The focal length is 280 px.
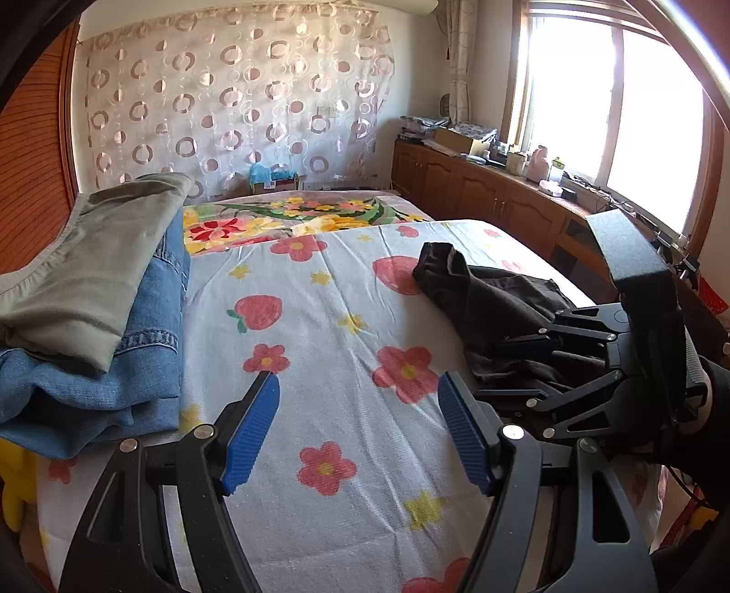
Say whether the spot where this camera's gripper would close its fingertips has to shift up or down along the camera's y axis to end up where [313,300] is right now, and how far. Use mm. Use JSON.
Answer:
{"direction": "up", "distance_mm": 42}

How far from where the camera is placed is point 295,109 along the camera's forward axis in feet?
4.910

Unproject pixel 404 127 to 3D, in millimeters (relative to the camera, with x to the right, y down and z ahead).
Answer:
(346, -1390, 1827)

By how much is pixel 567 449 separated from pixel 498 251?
0.372 m

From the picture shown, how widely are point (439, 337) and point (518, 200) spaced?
135.5 cm

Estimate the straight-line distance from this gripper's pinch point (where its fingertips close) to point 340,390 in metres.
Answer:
0.061

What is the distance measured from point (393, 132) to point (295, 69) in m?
0.890

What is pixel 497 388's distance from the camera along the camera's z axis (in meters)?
0.178

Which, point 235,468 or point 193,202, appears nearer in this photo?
point 235,468

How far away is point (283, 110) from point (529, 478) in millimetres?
2020

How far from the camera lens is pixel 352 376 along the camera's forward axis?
0.645 ft

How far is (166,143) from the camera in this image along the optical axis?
4.100 ft

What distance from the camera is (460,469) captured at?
0.147 metres

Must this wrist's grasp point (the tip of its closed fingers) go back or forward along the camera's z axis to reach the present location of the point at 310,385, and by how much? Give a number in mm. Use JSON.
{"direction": "forward", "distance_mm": 57}

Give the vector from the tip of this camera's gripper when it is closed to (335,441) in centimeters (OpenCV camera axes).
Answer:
(-1.4, 4.6, 2.7)

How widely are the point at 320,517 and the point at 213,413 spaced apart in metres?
0.094

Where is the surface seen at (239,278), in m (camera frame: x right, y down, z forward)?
(-0.121, -0.030, 0.268)

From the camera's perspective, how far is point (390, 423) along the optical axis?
17.1cm

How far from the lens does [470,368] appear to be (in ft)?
0.674

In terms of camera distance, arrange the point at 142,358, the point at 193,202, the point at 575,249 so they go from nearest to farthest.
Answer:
the point at 142,358 < the point at 575,249 < the point at 193,202

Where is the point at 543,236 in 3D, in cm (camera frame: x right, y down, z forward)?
(90.0, -35.3, 113.3)

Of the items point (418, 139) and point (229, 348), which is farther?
point (418, 139)

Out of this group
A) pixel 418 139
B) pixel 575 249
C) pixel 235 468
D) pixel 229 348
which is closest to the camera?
pixel 235 468

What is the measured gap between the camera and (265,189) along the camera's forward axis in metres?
1.591

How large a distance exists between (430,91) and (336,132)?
0.878 metres

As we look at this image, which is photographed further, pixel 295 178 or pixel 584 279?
pixel 295 178

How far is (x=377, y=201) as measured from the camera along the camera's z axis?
50.92 inches
